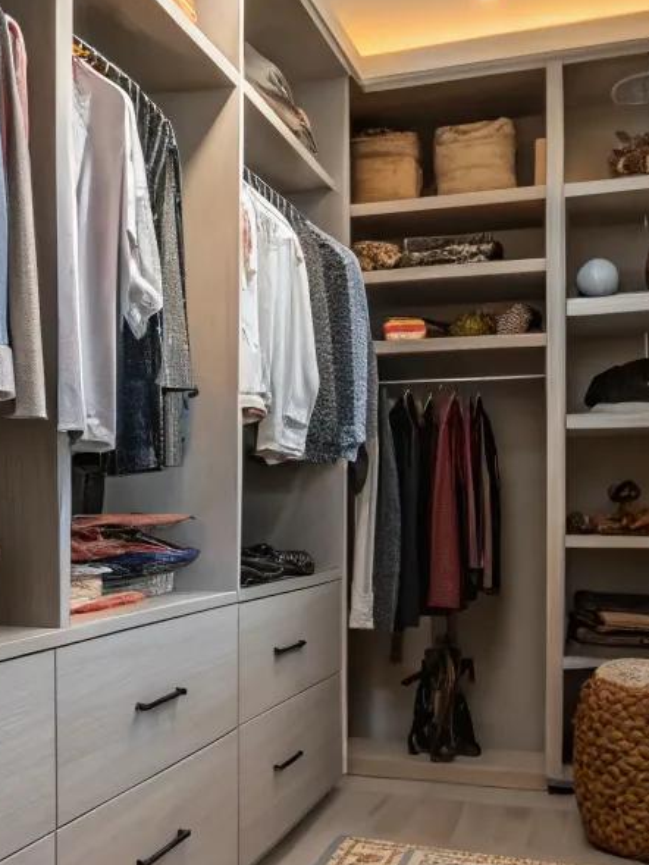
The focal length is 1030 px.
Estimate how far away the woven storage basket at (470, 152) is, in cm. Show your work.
Edges: (432, 156), (517, 156)
Real span ≈ 28.8 cm
Apparent span = 517 - 432 = 85 px
Distance from the camera = focal length · real span / apparent span = 1030 · 28.8 / 85 = 349.0 cm
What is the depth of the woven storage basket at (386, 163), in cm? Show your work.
Edges: (385, 130), (385, 203)
Real span ≈ 24.8 cm
Apparent span = 203 - 130 = 73 px
Distance from the camera = focal length · real span / apparent span = 1030 · 24.8 / 73 = 349.9 cm
